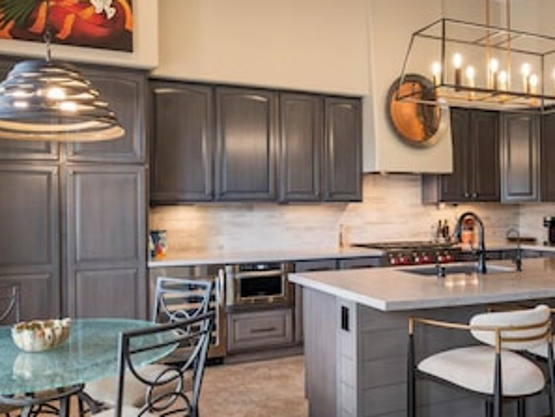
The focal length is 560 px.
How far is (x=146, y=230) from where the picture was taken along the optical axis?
450 cm

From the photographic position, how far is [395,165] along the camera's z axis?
547cm

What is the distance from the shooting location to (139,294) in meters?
4.47

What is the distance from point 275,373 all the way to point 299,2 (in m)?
3.33

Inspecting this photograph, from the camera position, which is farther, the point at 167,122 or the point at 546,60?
the point at 546,60

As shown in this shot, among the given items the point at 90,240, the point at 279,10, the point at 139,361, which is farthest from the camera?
the point at 279,10

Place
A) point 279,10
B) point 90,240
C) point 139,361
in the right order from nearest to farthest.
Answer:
point 139,361 < point 90,240 < point 279,10

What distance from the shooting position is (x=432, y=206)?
6.10m

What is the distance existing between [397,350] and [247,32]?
3.31 meters

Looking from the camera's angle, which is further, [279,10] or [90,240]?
[279,10]

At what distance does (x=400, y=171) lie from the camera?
550 centimetres

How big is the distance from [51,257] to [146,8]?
78.8 inches

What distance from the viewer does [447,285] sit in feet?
9.37

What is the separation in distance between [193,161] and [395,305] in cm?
287

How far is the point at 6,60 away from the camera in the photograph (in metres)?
4.15

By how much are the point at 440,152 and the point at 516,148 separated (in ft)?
3.18

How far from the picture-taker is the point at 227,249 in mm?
5332

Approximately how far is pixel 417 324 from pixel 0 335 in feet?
6.59

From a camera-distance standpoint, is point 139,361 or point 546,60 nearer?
point 139,361

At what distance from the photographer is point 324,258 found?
4.94 meters

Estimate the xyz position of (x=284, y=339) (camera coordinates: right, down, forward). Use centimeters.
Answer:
(8, 115, 492)

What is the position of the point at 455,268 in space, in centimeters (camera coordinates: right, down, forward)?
(116, 39, 353)

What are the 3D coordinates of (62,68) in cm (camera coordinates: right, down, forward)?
(-86, -57, 236)
